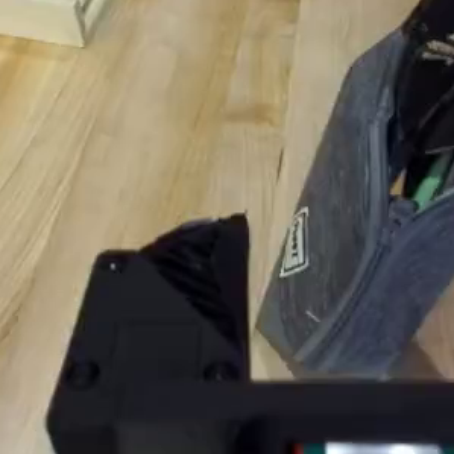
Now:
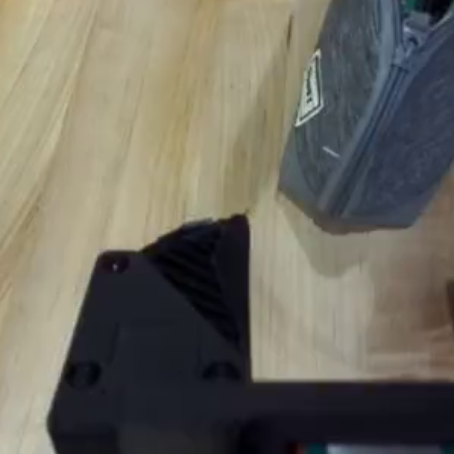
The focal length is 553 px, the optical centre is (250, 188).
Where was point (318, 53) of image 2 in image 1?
[305, 210]
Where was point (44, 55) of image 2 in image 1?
[41, 153]
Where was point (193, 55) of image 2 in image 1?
[187, 175]
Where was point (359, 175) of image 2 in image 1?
[339, 342]
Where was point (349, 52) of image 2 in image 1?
[342, 223]
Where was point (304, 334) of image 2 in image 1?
out of view
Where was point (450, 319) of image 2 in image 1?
out of view
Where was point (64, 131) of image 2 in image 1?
[52, 237]
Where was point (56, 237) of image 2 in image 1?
[33, 352]
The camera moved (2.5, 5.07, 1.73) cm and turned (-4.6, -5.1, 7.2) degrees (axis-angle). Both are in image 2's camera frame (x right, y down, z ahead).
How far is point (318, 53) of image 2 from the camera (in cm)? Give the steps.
Match in image 1: (305, 210)
Lens distortion: small
With the camera's turn undone = (305, 210) rotated by (4.6, 5.1, -7.2) degrees = (355, 155)
Shift in y = 155 - 53 = 102 px
Pixels from centre = 155 - 188 = -33 px
Depth = (focal length * move down - pixels from centre * move ahead) / shift = (553 * 5.07 - (-33) * 1.73) / 102 = (2803.71 - (-57.09)) / 102 = 2860.8 / 102 = 28.0 cm
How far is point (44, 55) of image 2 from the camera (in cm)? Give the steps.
Match in image 1: (41, 153)
Lens distortion: small
With the camera's turn undone = (41, 153) rotated by (4.6, 5.1, -7.2) degrees = (89, 133)
Shift in y = 133 - 55 = 78 px
Pixels from centre = 133 - 188 = -55 px
Depth = (focal length * move down - pixels from centre * move ahead) / shift = (553 * 5.07 - (-55) * 1.73) / 78 = (2803.71 - (-95.15)) / 78 = 2898.86 / 78 = 37.2 cm
